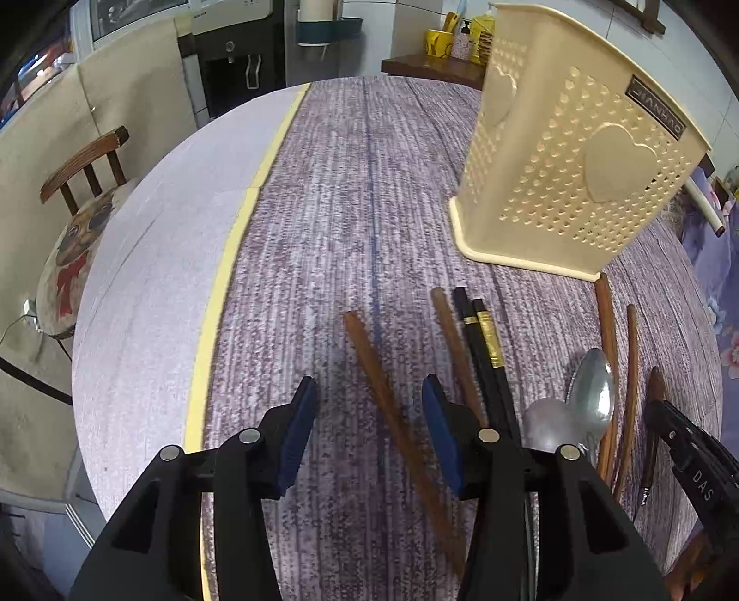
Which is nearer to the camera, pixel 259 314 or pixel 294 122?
pixel 259 314

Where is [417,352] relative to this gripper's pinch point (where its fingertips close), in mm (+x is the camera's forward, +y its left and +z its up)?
(8, -24, 14)

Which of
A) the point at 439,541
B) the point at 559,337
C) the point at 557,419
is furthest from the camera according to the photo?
the point at 559,337

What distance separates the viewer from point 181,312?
13.9 centimetres

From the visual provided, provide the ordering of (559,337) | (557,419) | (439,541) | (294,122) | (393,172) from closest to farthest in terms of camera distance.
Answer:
(439,541), (557,419), (559,337), (393,172), (294,122)

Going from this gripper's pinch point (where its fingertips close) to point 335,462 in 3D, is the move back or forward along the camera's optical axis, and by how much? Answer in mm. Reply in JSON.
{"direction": "back", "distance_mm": 20}

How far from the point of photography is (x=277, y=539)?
0.293 ft

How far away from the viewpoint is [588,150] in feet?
0.284

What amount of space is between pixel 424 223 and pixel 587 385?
0.478ft

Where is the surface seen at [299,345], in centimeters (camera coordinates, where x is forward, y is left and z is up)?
(13.7, 3.5, -1.7)

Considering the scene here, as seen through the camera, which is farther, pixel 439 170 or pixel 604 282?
pixel 439 170

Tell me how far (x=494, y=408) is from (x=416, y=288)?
0.077 metres

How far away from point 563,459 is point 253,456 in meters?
0.087

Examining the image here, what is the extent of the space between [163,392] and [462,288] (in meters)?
0.174

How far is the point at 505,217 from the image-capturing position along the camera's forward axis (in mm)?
139

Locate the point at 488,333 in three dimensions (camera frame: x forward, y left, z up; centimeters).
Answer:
(14.0, -6.2, -1.2)

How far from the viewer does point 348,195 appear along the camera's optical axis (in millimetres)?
192

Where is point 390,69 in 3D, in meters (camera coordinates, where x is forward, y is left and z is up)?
(0.526, -0.051, 0.613)

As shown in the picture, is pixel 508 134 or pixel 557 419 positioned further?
pixel 557 419

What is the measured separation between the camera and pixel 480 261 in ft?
0.555

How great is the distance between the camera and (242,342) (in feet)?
0.441

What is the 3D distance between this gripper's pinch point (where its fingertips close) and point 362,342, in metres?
0.021

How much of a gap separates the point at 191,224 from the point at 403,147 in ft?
0.645

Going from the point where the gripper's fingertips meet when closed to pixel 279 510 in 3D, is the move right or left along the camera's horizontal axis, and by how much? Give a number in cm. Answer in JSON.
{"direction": "left", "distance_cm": 3.9}

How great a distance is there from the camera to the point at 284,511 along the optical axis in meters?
0.097

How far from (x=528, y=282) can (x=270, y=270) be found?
0.163 meters

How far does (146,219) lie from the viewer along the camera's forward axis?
0.577 feet
